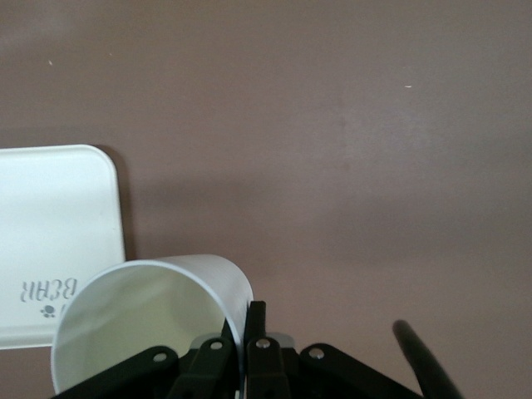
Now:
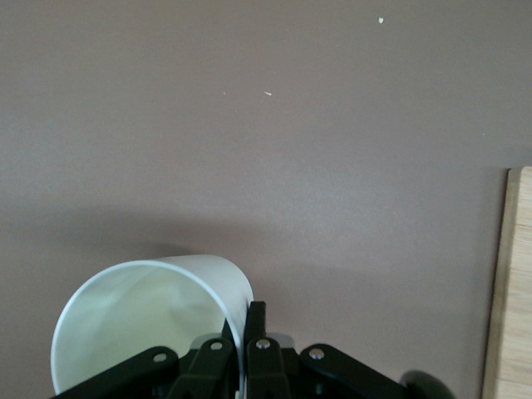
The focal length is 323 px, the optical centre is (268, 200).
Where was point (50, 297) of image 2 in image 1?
[286, 288]
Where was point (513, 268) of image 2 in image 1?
out of view
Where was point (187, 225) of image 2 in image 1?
[373, 209]
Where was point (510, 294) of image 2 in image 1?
out of view
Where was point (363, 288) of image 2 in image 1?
[516, 220]
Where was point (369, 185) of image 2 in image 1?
[506, 140]
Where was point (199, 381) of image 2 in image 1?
on the gripper
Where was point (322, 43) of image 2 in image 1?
[444, 30]
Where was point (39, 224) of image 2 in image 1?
[262, 239]
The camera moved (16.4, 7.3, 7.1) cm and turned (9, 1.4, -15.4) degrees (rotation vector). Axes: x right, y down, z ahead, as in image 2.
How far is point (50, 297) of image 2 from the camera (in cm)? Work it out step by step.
Same point in image 1: (286, 288)
Lens distortion: small
Without the rotation = (286, 288) rotated by (-9, -1.4, 15.4) degrees = (247, 345)
Shift in x = 247 - 50 = 197 px
Pixels from centre = 247 - 268 = -21 px
Depth = (focal length * move right - pixels from centre * move ahead) / shift = (323 * 16.4 - (-21) * 7.1) / 197 = (5297.2 - (-149.1)) / 197 = 5446.3 / 197 = 27.6 cm
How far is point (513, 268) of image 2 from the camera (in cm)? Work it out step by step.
Same point in image 1: out of view, so can't triangulate
Depth ≈ 27.2 cm
